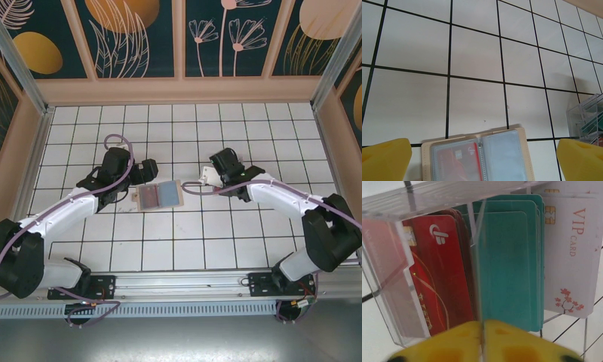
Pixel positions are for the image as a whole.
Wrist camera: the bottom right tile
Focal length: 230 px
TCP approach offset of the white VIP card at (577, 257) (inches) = 2.2
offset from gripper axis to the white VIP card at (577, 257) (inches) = right 2.3, up 0.2
